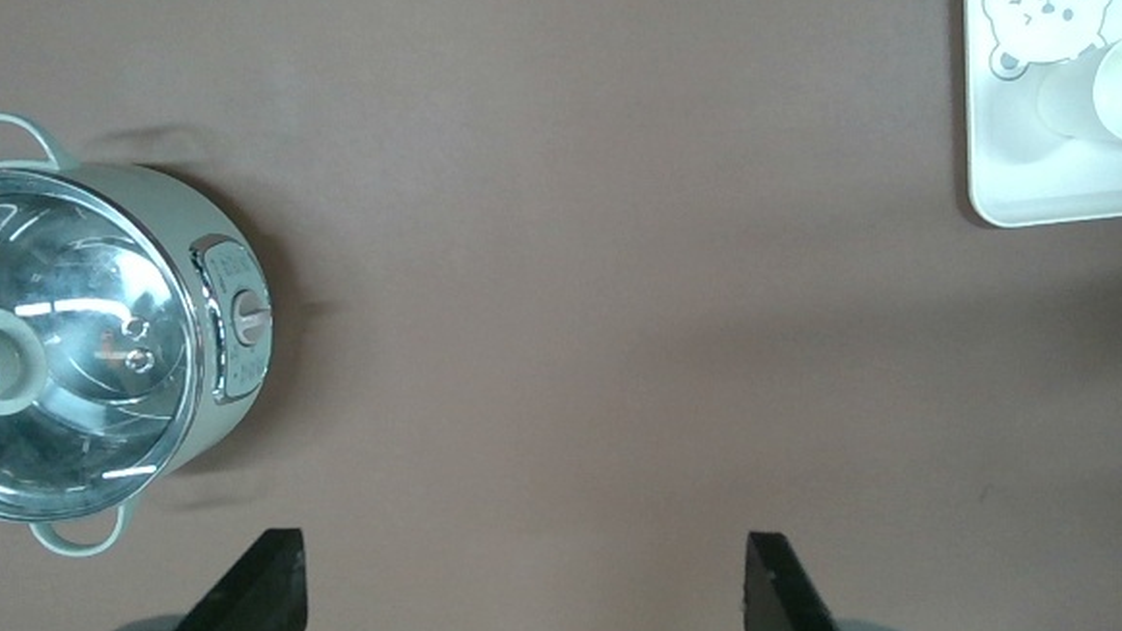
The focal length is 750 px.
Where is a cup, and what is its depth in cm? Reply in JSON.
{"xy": [1117, 93], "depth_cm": 50.4}
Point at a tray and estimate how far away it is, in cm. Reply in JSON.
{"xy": [1049, 0], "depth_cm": 58.3}
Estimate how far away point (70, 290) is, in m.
0.547
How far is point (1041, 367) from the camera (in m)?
0.629
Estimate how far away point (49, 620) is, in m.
0.671
